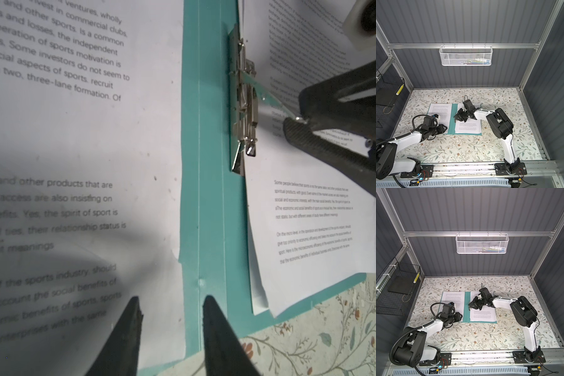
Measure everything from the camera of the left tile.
- If the jaws kept going straight ahead, would they pass within 40 millimetres of the metal clip at (245, 107)? (yes/no)
- No
- Report the depth value at the metal clip at (245, 107). Roughly is fine.
- 149 millimetres
